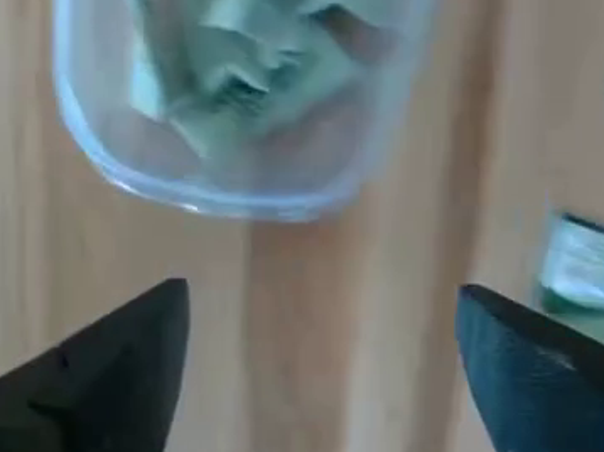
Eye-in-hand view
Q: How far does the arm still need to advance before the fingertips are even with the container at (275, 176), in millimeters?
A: roughly 97 millimeters
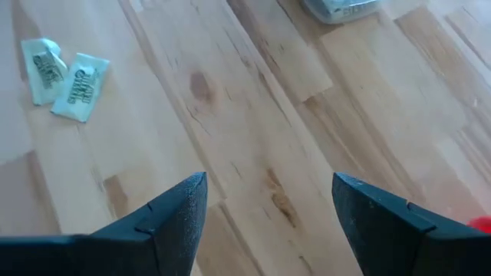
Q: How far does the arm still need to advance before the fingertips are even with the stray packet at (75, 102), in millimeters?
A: roughly 134 millimeters
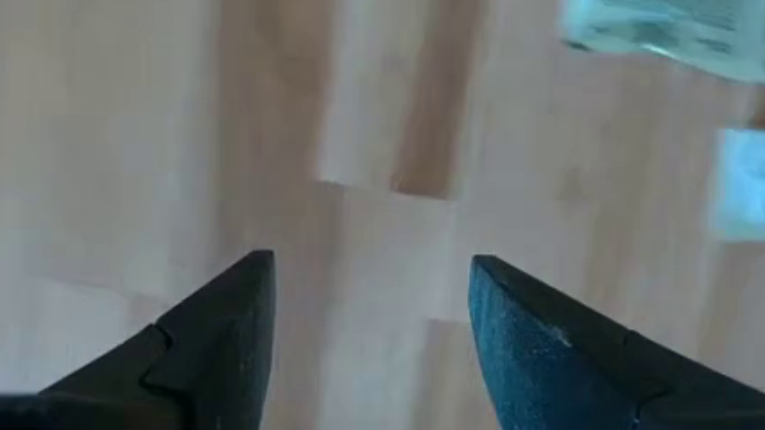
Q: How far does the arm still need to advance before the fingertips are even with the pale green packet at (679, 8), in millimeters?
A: roughly 87 millimeters
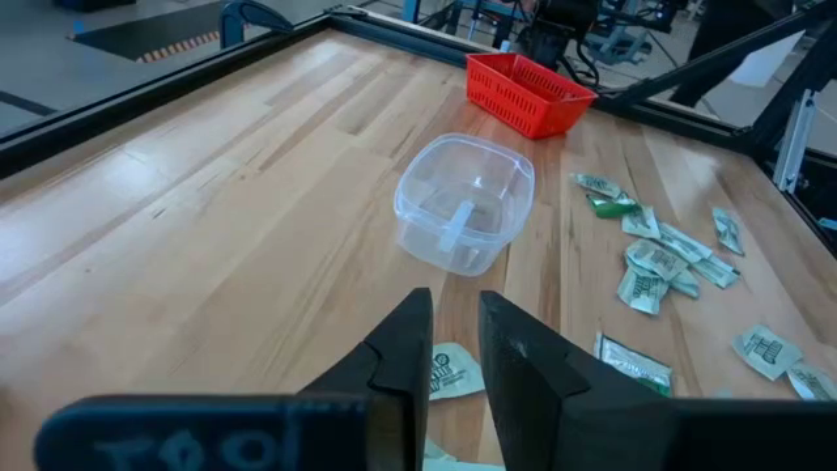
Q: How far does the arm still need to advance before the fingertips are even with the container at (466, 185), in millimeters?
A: roughly 314 millimeters
